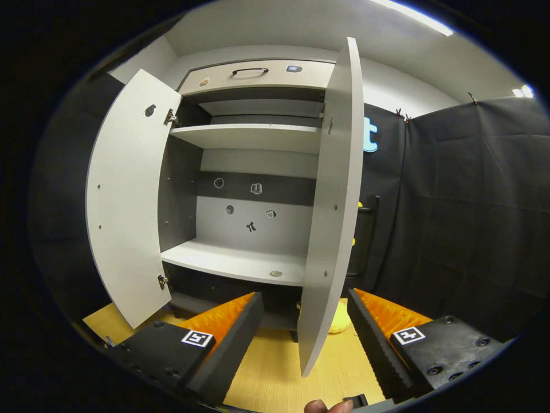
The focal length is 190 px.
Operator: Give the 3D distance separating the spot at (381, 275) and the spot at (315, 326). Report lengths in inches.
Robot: About 42.0 inches
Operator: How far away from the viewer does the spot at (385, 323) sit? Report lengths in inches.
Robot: About 2.9 inches
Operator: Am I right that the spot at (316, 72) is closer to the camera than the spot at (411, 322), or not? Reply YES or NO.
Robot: NO
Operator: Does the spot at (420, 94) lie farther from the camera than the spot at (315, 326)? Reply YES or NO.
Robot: YES
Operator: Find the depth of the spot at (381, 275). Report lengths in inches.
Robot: About 39.7 inches
